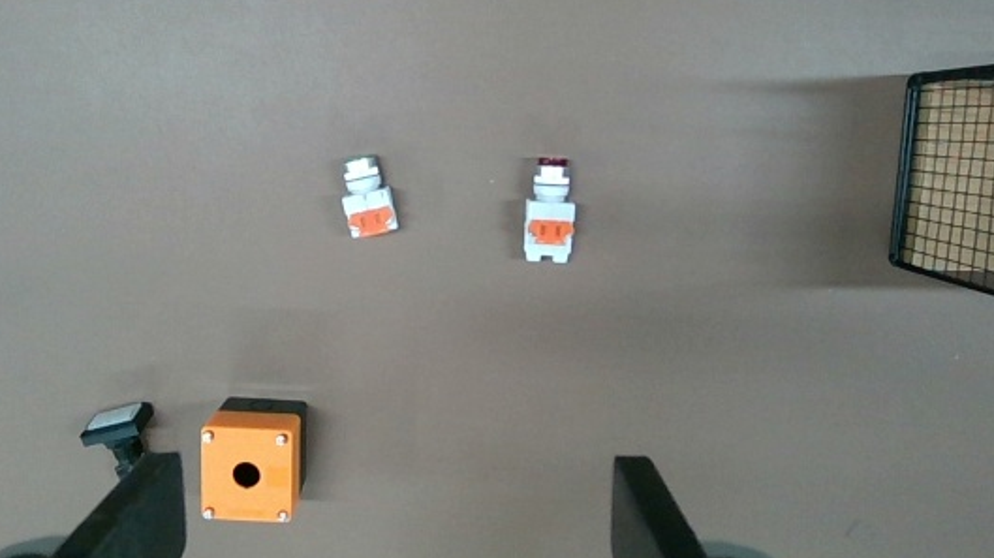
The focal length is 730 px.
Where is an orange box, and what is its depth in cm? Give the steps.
Location: (252, 444)
Edge pixels: (250, 519), (255, 398)
Apparent size = √((255 − 250)² + (519 − 398)²) = 121 px
Physical size ≈ 9.6 cm
Depth = focal length × physical size / apparent size = 730 × 9.6 / 121 = 57.9 cm
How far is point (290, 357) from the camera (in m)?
0.62
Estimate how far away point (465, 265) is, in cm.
60.9
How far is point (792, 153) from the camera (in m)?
0.59
